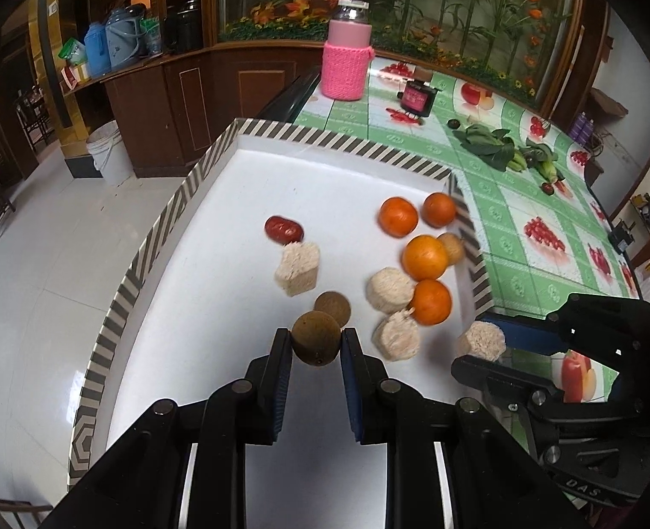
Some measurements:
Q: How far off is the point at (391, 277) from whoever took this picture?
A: 0.168m
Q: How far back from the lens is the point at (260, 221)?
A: 0.197m
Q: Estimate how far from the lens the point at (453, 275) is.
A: 0.200m
